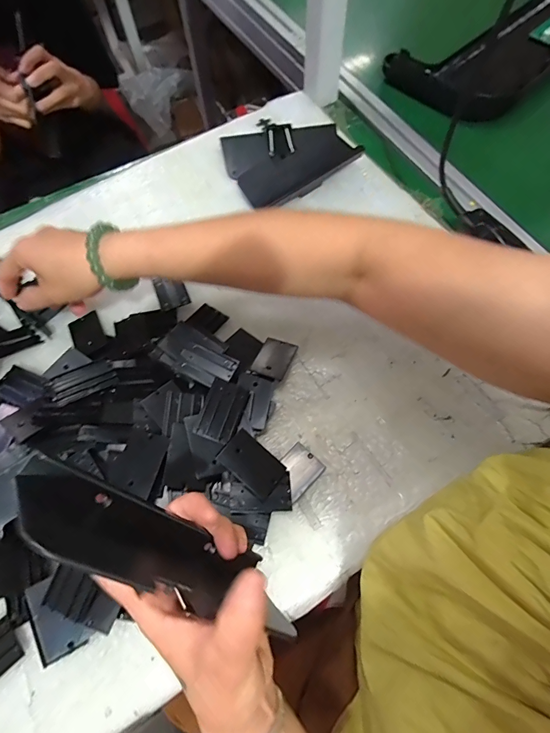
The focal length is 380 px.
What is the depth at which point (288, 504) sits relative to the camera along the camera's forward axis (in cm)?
34.3

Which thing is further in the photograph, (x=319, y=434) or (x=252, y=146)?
(x=252, y=146)

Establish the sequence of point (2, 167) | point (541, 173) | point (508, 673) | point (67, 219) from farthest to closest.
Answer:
point (2, 167) → point (541, 173) → point (67, 219) → point (508, 673)

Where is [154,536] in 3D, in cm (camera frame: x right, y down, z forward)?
(-7.0, 9.9, 22.2)

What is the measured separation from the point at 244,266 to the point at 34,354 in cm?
28.3

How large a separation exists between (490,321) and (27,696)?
0.436 m

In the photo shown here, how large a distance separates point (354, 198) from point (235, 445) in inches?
14.35

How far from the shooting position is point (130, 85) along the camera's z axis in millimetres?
1431

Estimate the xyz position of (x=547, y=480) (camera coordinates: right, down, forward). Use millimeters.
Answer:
(145, 60, 202)

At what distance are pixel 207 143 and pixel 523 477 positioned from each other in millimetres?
579

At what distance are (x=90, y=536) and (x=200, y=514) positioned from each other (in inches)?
2.37

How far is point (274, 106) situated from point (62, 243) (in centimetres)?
43.4

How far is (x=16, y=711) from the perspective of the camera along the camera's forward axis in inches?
11.64

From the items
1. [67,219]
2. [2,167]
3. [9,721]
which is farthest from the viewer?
[2,167]

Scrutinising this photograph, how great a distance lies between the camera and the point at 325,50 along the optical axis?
53.4cm

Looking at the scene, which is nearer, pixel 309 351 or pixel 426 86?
pixel 309 351

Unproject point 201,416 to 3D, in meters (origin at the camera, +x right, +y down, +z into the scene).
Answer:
(-0.067, 0.045, 0.348)

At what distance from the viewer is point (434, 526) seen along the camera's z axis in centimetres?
24.6

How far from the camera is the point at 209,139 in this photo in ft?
1.868

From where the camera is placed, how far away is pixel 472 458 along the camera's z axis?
0.363 meters

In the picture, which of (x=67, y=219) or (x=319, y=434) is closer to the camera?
(x=319, y=434)

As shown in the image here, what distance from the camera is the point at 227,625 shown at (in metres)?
0.175

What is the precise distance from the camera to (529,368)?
0.687ft
